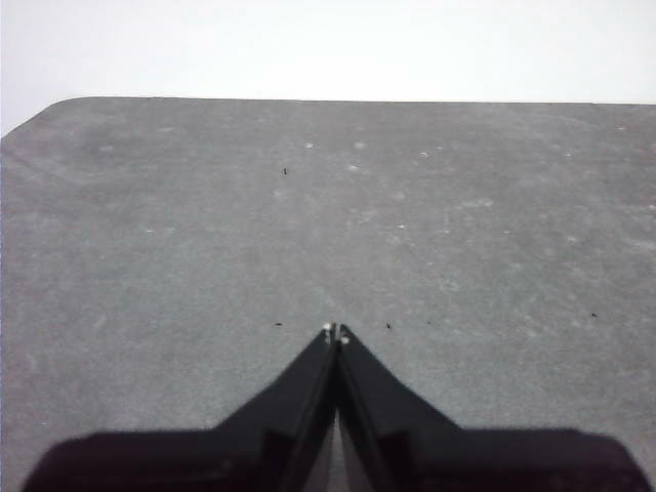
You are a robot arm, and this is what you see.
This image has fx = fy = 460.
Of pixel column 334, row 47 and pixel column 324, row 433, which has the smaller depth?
pixel column 324, row 433

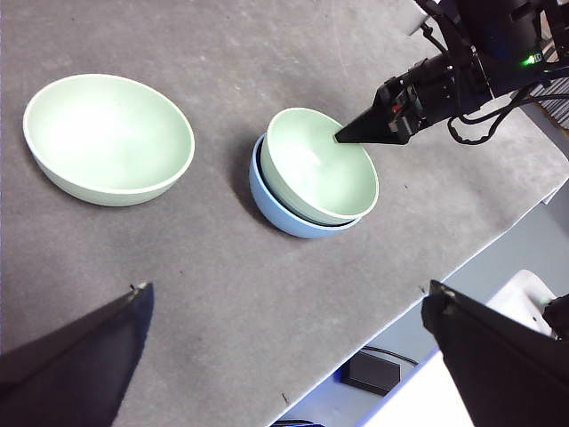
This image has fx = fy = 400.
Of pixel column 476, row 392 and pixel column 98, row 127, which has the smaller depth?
pixel column 476, row 392

